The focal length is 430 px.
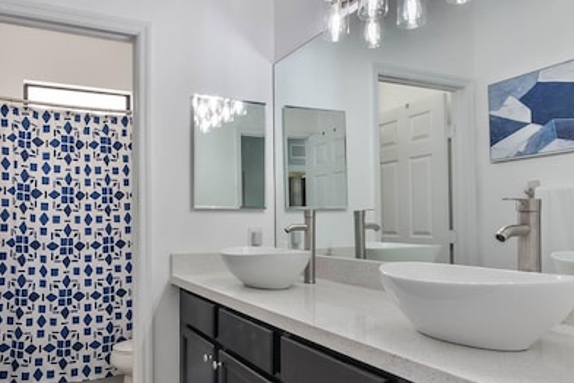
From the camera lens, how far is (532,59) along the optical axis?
4.39 ft

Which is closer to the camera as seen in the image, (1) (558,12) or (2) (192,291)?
(1) (558,12)

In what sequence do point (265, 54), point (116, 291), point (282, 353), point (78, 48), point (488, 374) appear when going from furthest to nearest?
point (78, 48), point (116, 291), point (265, 54), point (282, 353), point (488, 374)

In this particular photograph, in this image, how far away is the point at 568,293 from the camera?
2.61 feet

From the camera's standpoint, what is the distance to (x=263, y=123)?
7.78 ft

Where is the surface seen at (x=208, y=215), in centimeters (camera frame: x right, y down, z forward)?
(-40, 12, 212)

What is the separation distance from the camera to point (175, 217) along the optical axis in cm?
203

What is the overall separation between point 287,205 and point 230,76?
28.9 inches

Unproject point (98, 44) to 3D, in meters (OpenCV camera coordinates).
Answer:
(-1.59, -1.23, 3.55)

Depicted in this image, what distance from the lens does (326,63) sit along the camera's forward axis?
2.12m

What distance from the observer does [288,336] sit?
1.18 meters

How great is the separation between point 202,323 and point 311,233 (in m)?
0.60

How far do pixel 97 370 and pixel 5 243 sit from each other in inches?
41.7

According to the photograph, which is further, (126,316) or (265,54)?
(126,316)

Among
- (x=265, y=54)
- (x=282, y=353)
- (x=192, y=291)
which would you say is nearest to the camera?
(x=282, y=353)

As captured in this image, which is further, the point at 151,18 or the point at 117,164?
the point at 117,164

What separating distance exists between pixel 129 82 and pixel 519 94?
314cm

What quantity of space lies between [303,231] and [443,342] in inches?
47.8

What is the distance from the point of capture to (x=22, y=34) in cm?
324

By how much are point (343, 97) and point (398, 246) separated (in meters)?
0.71

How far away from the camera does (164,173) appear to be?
6.62 ft

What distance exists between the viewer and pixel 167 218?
2007 mm

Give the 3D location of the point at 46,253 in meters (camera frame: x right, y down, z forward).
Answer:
(-1.62, 0.42, 2.71)
